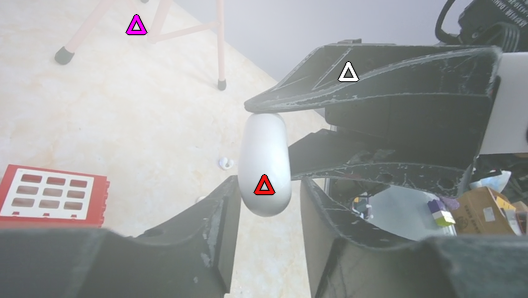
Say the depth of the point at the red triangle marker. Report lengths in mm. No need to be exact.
approx. 115 mm
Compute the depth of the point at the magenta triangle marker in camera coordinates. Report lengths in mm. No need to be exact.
approx. 580 mm
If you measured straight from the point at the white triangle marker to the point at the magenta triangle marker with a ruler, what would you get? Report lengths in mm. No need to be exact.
approx. 574 mm
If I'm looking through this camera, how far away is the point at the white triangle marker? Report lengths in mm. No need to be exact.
approx. 171 mm
